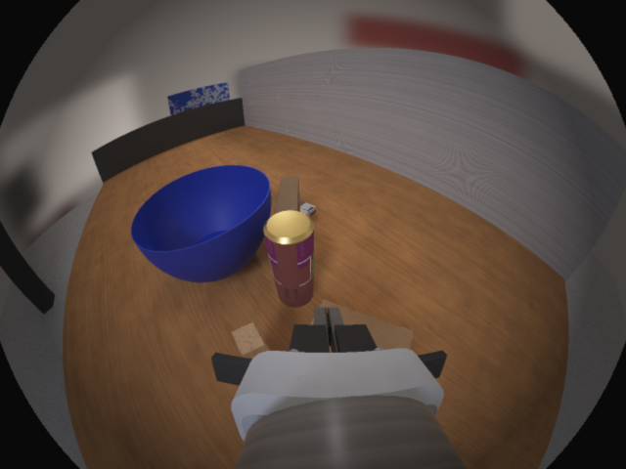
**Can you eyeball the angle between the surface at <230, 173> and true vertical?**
4 deg

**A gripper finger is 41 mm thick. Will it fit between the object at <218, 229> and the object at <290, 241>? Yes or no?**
no

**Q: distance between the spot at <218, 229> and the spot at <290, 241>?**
269 mm

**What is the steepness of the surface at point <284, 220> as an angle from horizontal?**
0 deg

